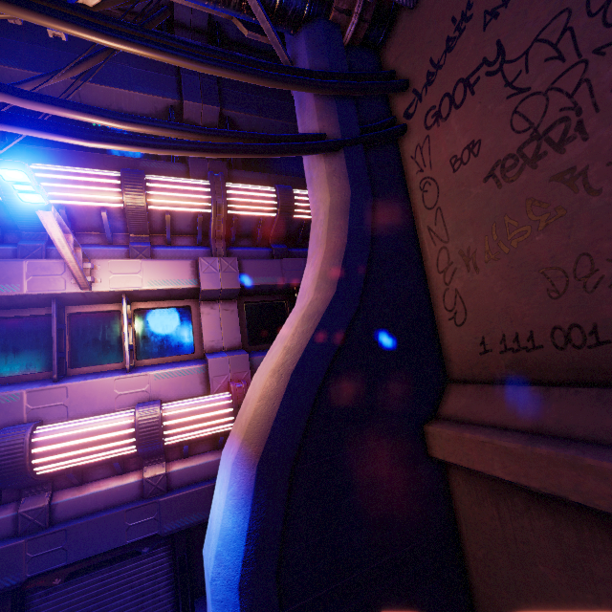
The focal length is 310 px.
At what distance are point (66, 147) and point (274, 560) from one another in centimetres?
888

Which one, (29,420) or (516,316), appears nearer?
(516,316)

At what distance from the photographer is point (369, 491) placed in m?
4.12

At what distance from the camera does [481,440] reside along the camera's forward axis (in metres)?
3.81

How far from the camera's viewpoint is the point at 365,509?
4.05m

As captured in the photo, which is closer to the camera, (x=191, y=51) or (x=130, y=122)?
(x=130, y=122)

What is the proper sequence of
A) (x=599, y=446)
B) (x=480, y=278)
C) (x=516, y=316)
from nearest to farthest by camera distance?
(x=599, y=446) < (x=516, y=316) < (x=480, y=278)

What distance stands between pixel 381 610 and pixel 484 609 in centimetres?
162

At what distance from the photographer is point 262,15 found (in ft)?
15.7

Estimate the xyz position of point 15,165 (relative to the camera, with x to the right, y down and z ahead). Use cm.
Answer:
(-298, -144, 314)

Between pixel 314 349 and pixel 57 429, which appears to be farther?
pixel 57 429

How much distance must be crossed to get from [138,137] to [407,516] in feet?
19.6

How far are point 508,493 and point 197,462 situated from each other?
5511 mm

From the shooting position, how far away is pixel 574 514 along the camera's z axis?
10.5 feet

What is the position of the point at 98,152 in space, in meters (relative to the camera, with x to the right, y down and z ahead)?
(-4.85, -3.60, 7.18)

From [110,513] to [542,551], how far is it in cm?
653

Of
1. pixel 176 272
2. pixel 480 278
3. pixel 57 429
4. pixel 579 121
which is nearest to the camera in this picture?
pixel 579 121

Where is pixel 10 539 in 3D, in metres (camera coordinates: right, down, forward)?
(-4.79, 3.79, 4.96)

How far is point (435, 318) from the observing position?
5.22 m

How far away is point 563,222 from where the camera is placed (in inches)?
137

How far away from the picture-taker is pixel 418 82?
205 inches

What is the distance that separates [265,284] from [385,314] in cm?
351

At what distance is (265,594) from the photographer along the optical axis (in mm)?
3164
